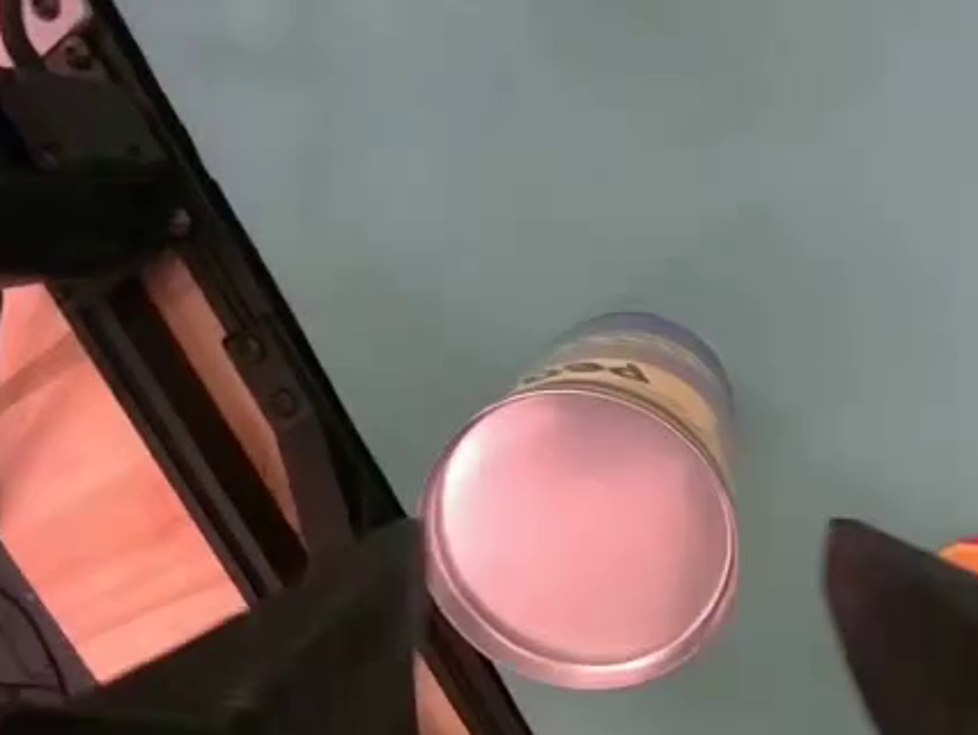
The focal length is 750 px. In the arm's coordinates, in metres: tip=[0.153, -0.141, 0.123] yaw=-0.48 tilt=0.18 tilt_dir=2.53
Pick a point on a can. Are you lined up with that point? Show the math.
Can: at (577, 504)
Where the gripper would land: (649, 444)
Error right in the image ≈ -0.015 m
Error up in the image ≈ -0.015 m
Image right, in the arm's axes = (cos(yaw), sin(yaw)) = (cos(-0.48), sin(-0.48)) = (0.887, -0.462)
Image up, in the arm's axes = (-sin(yaw), cos(yaw)) = (0.462, 0.887)
Move = error right × image right + error up × image up = -0.015 × (0.887, -0.462) + (-0.015) × (0.462, 0.887) = (-0.020, -0.006) m
New position = tip + move = (0.153, -0.141) + (-0.020, -0.006) = (0.133, -0.147) m
Distance to move = √((-0.020)² + (-0.006)²) = 0.021 m
Lined up (within 0.02 m)? 0.021 ≥ 0.02, so no
